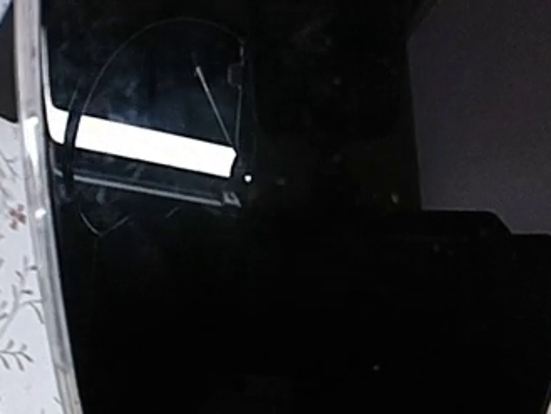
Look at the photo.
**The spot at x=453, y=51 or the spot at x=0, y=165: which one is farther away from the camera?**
spot at x=0, y=165

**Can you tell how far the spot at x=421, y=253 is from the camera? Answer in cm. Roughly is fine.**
7

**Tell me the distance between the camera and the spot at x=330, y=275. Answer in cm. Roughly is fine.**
7

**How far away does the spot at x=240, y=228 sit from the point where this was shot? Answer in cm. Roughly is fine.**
7

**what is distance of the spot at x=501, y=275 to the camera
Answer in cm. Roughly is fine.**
7

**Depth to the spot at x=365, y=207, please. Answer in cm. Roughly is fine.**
7

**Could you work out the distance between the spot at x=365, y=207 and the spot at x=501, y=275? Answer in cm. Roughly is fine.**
2

